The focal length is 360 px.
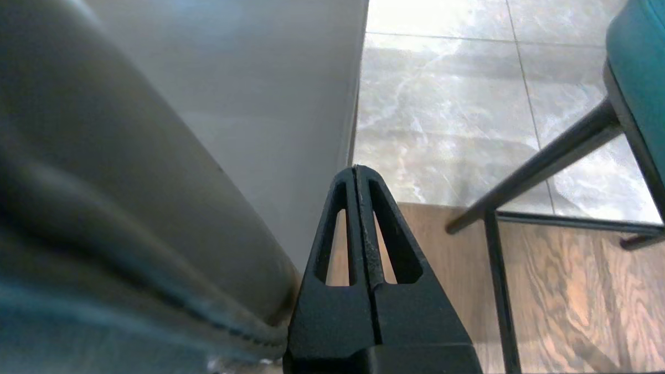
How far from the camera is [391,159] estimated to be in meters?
0.947

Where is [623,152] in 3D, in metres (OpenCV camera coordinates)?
(0.777, -0.092, 0.964)

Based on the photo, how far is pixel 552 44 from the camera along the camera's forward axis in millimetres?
1165

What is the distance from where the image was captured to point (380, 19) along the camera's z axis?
121.1 cm

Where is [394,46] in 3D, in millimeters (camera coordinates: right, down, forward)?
(197, -450, 1152)

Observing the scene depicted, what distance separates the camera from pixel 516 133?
0.991 m

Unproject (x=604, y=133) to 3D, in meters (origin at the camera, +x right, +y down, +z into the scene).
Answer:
(0.320, -0.063, 0.424)

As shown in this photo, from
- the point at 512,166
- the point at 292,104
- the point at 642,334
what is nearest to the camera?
the point at 292,104

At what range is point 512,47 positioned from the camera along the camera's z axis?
3.796ft

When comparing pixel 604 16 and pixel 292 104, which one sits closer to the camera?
pixel 292 104

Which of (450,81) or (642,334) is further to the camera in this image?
(450,81)

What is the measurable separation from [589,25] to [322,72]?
1.370 m

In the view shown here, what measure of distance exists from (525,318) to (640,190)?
0.477m

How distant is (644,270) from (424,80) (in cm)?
71.6

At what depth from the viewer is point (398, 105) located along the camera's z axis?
40.72 inches

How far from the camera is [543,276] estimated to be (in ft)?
2.640

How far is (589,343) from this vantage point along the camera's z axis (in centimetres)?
73.9

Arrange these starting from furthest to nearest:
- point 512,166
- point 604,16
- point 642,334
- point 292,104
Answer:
point 604,16 → point 512,166 → point 642,334 → point 292,104

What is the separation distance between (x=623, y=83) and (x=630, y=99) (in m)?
0.020

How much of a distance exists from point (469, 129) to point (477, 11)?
52.1 centimetres

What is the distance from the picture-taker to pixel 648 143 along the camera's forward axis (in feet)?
0.993

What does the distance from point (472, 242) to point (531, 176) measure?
0.323 metres

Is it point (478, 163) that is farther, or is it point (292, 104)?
point (478, 163)
